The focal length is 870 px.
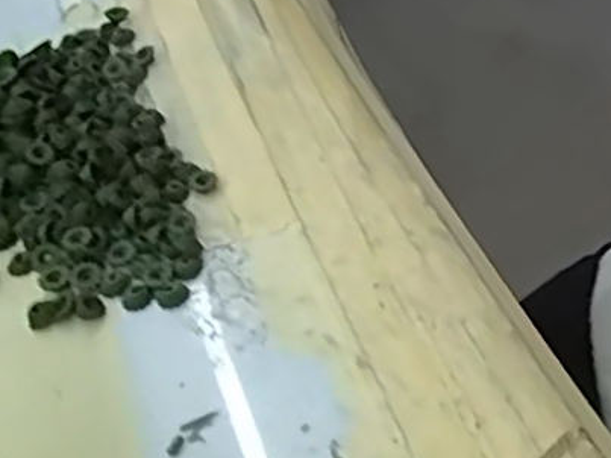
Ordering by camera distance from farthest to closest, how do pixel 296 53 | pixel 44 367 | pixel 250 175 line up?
1. pixel 296 53
2. pixel 250 175
3. pixel 44 367

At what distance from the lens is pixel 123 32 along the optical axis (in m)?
0.281

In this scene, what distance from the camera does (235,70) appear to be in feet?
0.856

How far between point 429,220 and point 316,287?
33 millimetres

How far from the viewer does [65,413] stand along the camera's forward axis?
20.3 cm

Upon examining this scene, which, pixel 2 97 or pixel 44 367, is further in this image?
pixel 2 97

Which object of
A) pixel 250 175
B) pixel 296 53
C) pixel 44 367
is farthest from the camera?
pixel 296 53

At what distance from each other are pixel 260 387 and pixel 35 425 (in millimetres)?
48

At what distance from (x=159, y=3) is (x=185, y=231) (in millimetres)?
97

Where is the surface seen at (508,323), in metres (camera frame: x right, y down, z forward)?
(0.046, 0.021, 0.194)

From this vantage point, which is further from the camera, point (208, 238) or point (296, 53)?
point (296, 53)

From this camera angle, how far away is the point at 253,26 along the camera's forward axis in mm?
275

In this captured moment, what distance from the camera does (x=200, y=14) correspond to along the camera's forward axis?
11.00 inches

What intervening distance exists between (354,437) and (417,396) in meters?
0.016

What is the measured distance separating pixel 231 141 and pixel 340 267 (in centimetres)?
5.5

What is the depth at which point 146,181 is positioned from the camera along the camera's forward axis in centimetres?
23.2

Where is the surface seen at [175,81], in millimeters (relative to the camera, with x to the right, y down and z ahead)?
(-38, -45, 263)

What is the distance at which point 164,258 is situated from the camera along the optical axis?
0.220 meters

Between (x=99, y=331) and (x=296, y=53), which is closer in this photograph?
(x=99, y=331)

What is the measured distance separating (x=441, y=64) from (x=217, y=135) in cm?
174.1

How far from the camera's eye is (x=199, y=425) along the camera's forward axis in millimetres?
193

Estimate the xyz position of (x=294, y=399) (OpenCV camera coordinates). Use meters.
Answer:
(-0.001, 0.035, 0.193)

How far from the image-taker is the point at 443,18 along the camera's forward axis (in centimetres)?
193.3
